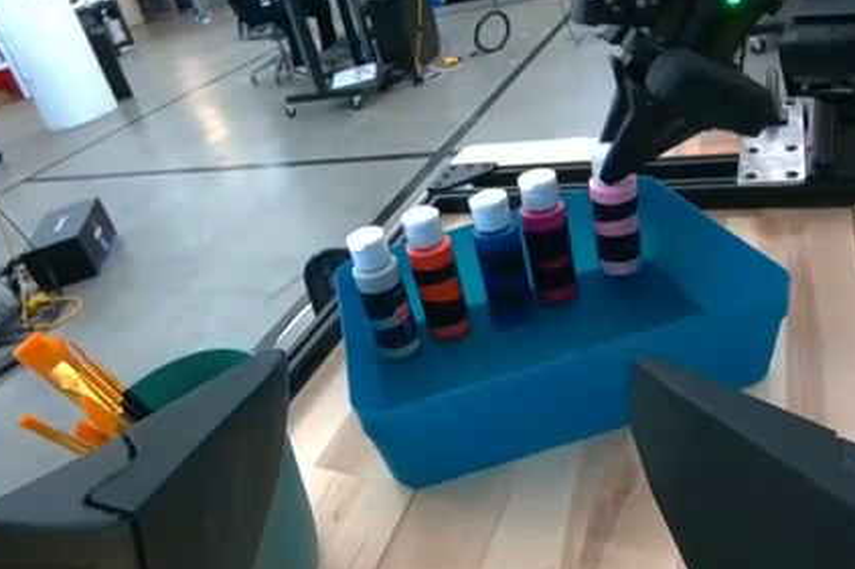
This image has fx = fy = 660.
(1) Estimate the vertical offset, in the tool frame, from the end-effector axis to the teal tray at <554, 389>. (in cm) Round it.
Solution: 13 centimetres down.
(2) Operator question: is the teal tray at <554, 389> to the gripper's left in this view? Answer yes or no.
Solution: No.
(3) To get my fingers lined up with the pink bottle at <614, 229>, which way and how far do I move sideways in cm? Round it.
Solution: 14 centimetres to the right.
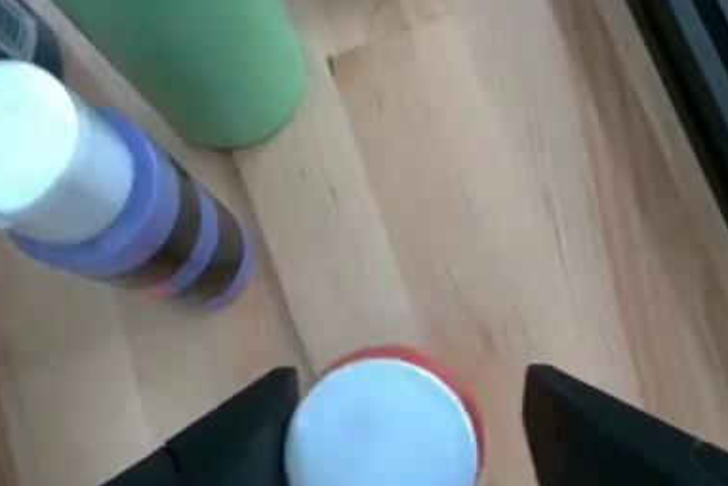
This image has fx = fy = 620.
(4) Estimate the vertical offset, in the tool frame, from the end-effector axis to the purple bottle at <122, 212>. (in cm) Round it.
Solution: 3 centimetres up.
(5) Operator question: is the purple bottle at <122, 212> to the gripper's left in this view? Answer yes or no.
Solution: Yes.
(6) To get my fingers lined up with the green bottle at <172, 31>, which way and how far do I move sideways in cm? Round it.
Solution: 5 centimetres to the left.
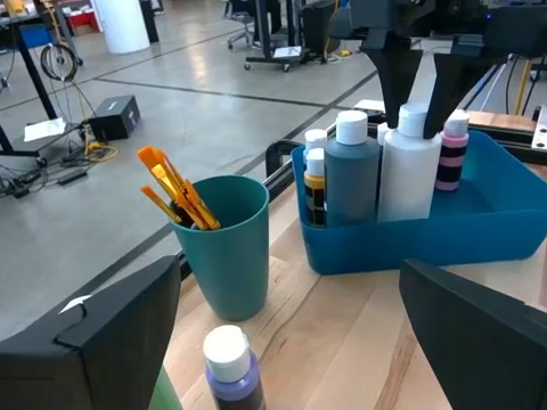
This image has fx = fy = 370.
(7) Operator question: is the cup to the gripper's left in this view? Answer yes or no.
Solution: Yes.
(8) To get my fingers lined up with the blue tray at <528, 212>, which way and how far do I move sideways in cm? Round it.
Solution: 24 centimetres to the right.
